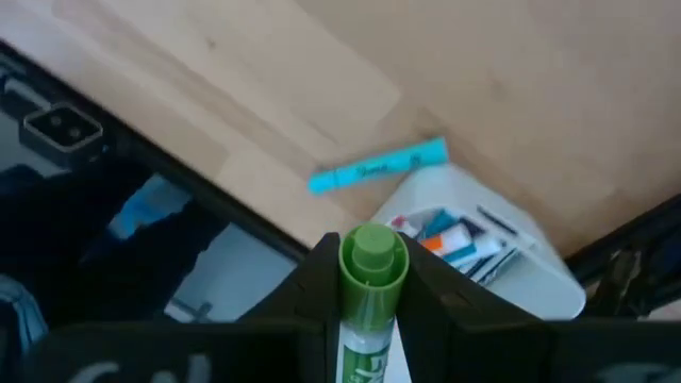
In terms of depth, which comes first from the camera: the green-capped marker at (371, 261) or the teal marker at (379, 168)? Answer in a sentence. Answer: Of the green-capped marker at (371, 261) and the teal marker at (379, 168), the camera is closer to the green-capped marker.
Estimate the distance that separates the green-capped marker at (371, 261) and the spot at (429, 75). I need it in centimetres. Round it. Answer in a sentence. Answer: The distance from the green-capped marker at (371, 261) to the spot at (429, 75) is 20 centimetres.
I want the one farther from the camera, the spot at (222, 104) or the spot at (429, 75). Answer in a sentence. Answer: Out of the spot at (222, 104) and the spot at (429, 75), the one further from the camera is the spot at (222, 104).
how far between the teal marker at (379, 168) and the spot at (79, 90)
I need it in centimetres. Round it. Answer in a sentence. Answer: In the real scene, the teal marker at (379, 168) and the spot at (79, 90) are separated by 29 centimetres, point to point.
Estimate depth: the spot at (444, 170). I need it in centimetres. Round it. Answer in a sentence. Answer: By my estimate, the spot at (444, 170) is 26 centimetres from the camera.
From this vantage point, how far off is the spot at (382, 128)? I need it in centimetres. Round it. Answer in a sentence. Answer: The spot at (382, 128) lies at roughly 27 centimetres from the camera.
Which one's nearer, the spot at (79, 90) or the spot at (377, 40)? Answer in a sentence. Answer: Of the spot at (79, 90) and the spot at (377, 40), the lower depth value goes to the spot at (377, 40).
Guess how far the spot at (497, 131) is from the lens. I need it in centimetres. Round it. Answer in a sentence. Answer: The camera is separated from the spot at (497, 131) by 26 centimetres.
